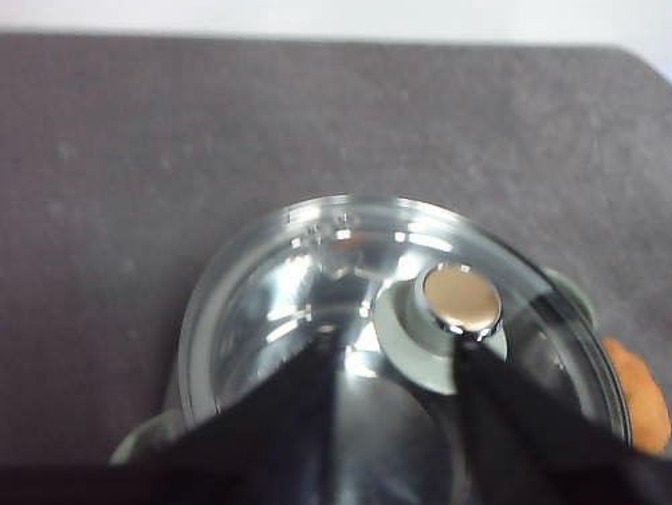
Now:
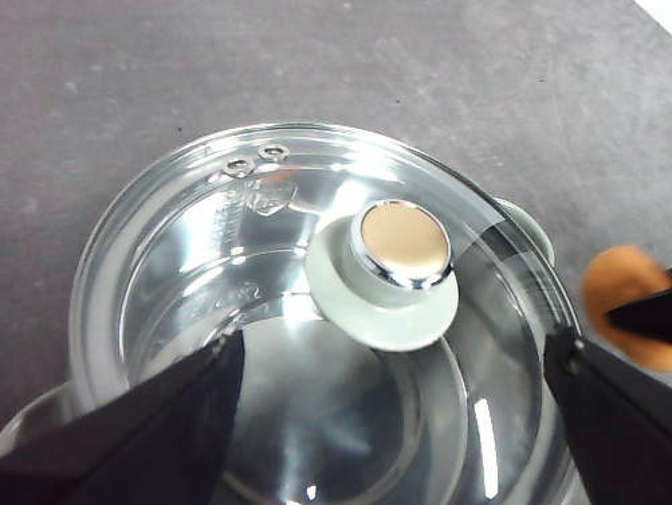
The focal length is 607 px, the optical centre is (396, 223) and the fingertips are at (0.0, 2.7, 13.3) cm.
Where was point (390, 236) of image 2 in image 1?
[448, 295]
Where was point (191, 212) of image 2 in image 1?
[273, 272]
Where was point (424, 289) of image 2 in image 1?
[477, 341]
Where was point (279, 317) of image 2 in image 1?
[342, 371]
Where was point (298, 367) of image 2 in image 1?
[359, 417]
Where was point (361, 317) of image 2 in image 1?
[422, 364]
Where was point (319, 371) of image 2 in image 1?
[377, 421]
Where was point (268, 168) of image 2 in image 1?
[341, 235]
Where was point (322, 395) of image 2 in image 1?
[380, 443]
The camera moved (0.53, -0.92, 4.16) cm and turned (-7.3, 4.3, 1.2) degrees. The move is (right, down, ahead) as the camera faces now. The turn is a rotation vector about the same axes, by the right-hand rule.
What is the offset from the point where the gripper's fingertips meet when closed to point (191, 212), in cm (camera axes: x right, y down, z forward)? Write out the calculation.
Match in image 1: (273, 272)
Lens distortion: small
Without the rotation = (273, 272) rotated by (7.3, -4.3, -1.2) degrees = (225, 198)
Shift in x = 225 − 191 = 34 px
Pixels from centre = 225 − 396 = -171 px
Depth = (focal length × move right − pixels from centre × move ahead) ÷ shift = (607 × 0.53 − (-171) × 4.16) ÷ 34 = (321.71 − (-711.36)) ÷ 34 = 1033.07 ÷ 34 = 30.4 cm
Right of the camera = (x − centre x) × depth ÷ focal length = (191 − 396) × 30.4 ÷ 607 = -10.3 cm
Down from the camera = (y − centre y) × depth ÷ focal length = (212 − 223) × 30.4 ÷ 607 = -0.6 cm
Offset = (right, down, depth) − fingertips = (-10.3, -0.6, 30.4) − (0.0, 2.7, 13.3) = (-10.3, -3.3, 17.1) cm
Would the fingertips close on that exact spot? no
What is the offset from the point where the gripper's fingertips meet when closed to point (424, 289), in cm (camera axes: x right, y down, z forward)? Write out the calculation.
Match in image 1: (477, 341)
Lens distortion: small
Without the rotation = (477, 341) rotated by (7.3, -4.3, -1.2) degrees = (432, 260)
Shift in y = 260 − 289 = -29 px
Pixels from centre = 260 − 223 = 37 px
Depth = (focal length × move down − pixels from centre × move ahead) ÷ shift = (607 × (-0.92) − 37 × 4.16) ÷ (-29) = (-558.44 − 153.92) ÷ (-29) = -712.36 ÷ (-29) = 24.6 cm
Right of the camera = (x − centre x) × depth ÷ focal length = (424 − 396) × 24.6 ÷ 607 = 1.1 cm
Down from the camera = (y − centre y) × depth ÷ focal length = (289 − 223) × 24.6 ÷ 607 = 2.7 cm
Offset = (right, down, depth) − fingertips = (1.1, 2.7, 24.6) − (0.0, 2.7, 13.3) = (1.1, 0.0, 11.3) cm
Would the fingertips close on that exact spot? no
